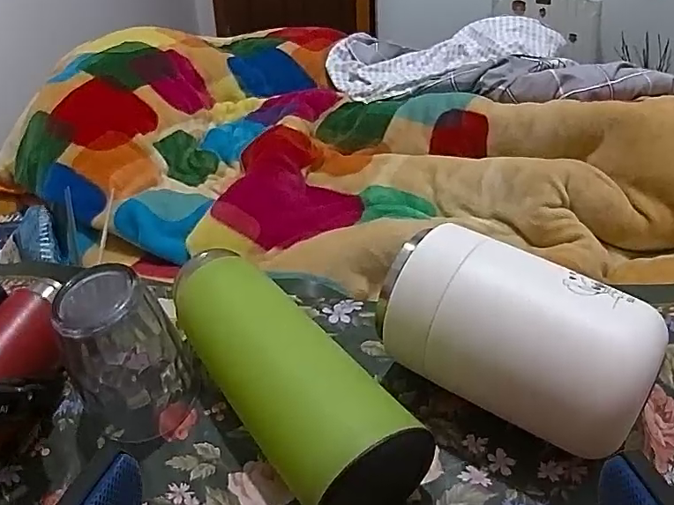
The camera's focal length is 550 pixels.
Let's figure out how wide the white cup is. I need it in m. about 0.079 metres
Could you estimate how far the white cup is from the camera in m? about 0.237 metres
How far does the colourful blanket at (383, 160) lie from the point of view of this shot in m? about 0.690 metres
